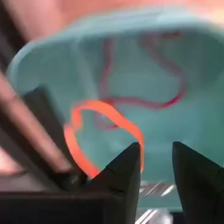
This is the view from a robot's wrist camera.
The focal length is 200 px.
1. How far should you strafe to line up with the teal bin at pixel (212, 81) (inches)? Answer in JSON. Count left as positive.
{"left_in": -1.5}
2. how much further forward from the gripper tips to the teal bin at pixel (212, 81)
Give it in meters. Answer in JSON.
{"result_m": 0.039}
